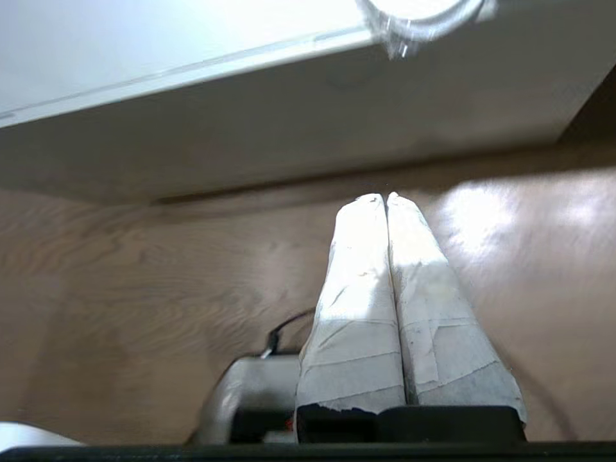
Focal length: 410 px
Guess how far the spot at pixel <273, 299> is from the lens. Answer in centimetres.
107.3

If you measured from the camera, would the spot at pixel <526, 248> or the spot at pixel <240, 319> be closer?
spot at pixel <526, 248>

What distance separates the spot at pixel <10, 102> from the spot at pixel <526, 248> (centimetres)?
94.3

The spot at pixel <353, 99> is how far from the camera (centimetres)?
56.8

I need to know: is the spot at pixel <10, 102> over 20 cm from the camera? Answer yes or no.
yes

